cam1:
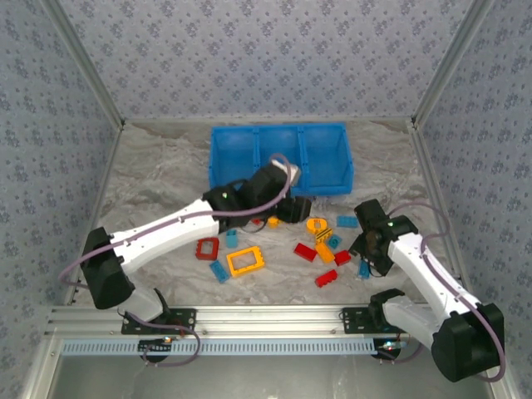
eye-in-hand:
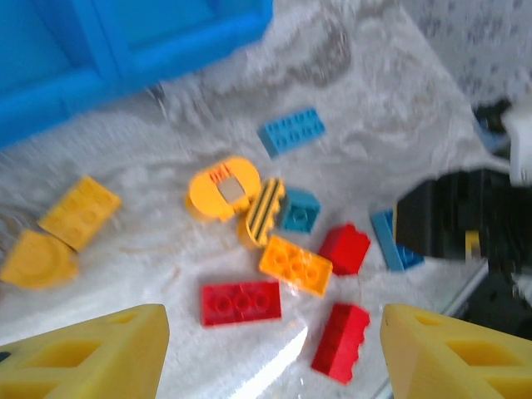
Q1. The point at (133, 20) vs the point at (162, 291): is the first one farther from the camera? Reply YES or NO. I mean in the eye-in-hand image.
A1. YES.

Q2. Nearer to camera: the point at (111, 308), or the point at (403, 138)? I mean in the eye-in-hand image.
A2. The point at (111, 308).

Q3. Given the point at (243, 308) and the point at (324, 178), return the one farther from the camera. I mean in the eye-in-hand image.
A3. The point at (324, 178).

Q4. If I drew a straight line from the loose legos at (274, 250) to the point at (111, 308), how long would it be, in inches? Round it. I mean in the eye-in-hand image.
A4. 5 inches.

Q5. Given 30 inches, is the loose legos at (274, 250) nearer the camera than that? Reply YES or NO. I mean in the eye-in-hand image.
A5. YES.

